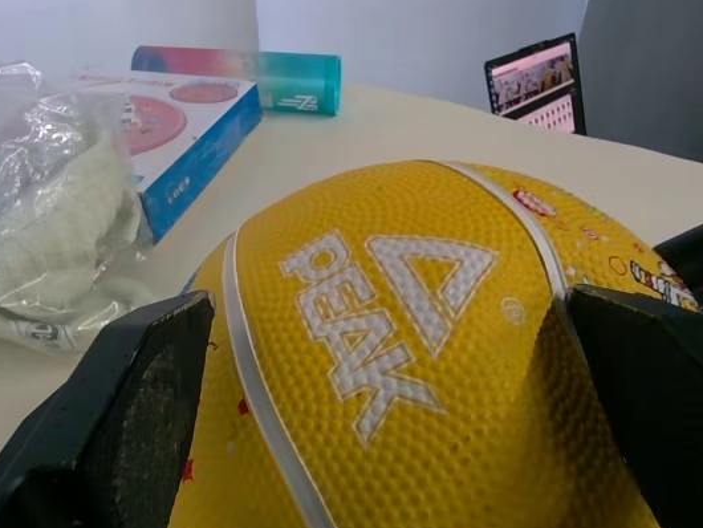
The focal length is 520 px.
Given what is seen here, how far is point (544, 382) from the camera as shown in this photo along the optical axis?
0.091 meters

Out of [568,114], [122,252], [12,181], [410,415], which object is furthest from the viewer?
[568,114]

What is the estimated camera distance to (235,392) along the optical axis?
9.6cm

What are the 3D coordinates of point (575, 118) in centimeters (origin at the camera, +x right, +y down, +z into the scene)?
(49.9, -32.5, 115.7)

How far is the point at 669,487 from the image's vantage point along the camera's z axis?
7.5 cm

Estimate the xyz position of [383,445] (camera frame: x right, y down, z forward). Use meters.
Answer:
(0.005, 0.029, 0.083)

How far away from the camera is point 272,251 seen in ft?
0.376

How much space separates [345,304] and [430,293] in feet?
0.051

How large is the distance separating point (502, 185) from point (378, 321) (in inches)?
2.04

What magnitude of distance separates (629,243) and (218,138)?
392 millimetres

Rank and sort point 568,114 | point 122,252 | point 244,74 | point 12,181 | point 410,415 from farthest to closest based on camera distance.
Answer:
point 568,114, point 244,74, point 122,252, point 12,181, point 410,415

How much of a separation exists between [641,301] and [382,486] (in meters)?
0.052

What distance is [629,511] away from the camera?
0.082m

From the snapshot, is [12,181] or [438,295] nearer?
[438,295]

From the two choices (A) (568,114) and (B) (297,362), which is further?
(A) (568,114)

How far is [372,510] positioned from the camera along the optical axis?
0.265ft

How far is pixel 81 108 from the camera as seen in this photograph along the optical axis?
0.313 metres

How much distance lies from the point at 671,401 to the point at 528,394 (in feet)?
0.071

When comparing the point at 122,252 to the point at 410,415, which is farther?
the point at 122,252

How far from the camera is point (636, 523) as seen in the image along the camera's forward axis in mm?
81

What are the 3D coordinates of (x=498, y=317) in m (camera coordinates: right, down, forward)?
(0.026, 0.009, 0.093)

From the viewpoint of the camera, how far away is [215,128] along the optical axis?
1.474 feet
